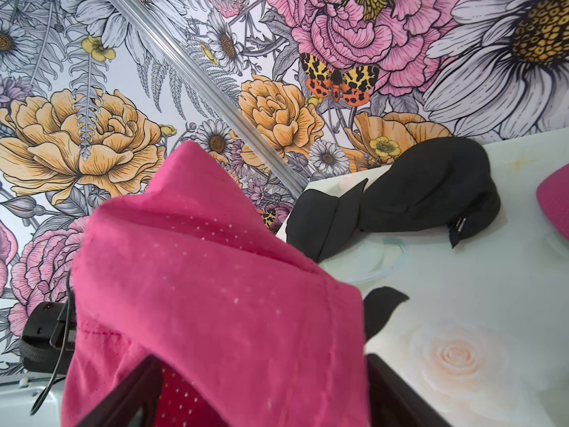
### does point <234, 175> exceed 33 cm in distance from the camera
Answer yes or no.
Yes

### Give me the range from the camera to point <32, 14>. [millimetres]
Its depth is about 496 mm.

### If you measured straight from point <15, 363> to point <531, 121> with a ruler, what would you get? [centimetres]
About 103.6 cm, straight-line.

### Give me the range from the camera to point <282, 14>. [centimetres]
Close to 44.0 cm.

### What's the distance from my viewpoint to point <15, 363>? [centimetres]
46.4 cm.

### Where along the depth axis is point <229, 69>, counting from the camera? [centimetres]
60.7 cm from the camera.

